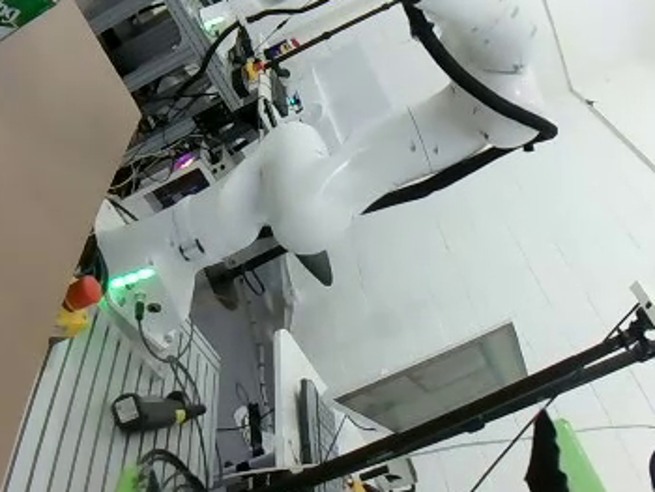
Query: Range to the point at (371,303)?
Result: 3.72 m
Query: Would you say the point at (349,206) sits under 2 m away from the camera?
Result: yes
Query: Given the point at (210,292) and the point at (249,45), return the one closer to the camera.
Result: the point at (249,45)
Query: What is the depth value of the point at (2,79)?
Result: 0.71 m
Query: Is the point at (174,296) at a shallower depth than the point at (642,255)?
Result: yes
